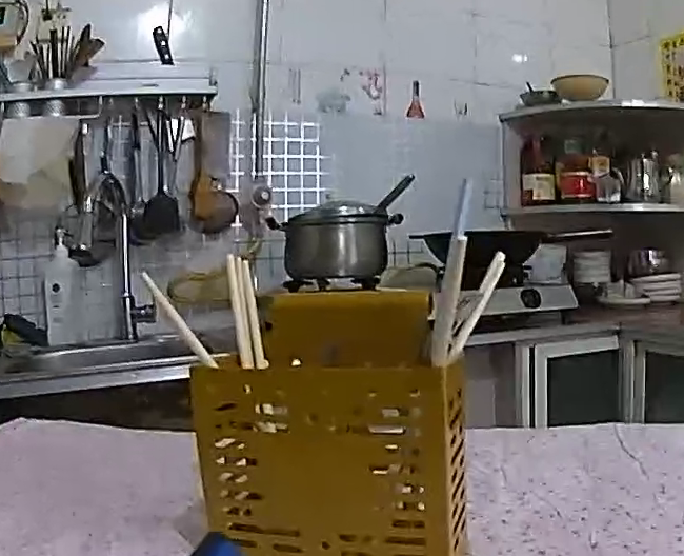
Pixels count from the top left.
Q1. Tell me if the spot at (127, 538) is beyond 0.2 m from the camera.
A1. Yes

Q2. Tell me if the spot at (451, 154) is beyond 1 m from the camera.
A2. Yes

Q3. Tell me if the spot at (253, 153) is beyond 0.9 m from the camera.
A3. Yes

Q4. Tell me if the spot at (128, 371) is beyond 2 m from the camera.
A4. No

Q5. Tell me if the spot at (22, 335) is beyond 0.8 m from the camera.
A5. Yes

